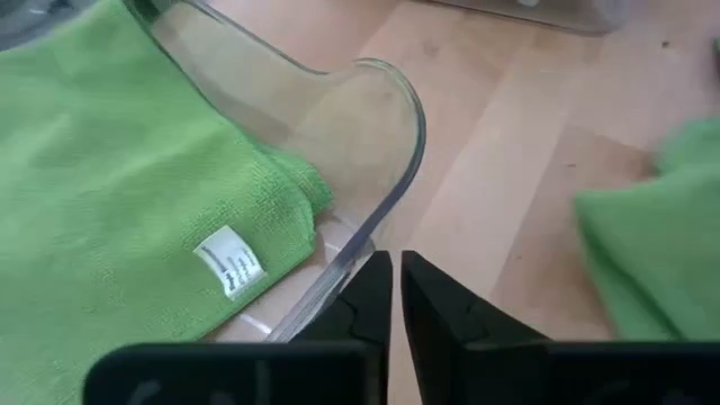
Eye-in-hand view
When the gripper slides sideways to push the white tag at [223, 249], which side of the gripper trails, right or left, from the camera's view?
right

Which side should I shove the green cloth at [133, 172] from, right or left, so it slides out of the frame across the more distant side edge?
left

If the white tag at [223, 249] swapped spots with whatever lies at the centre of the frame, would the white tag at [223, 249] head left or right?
right

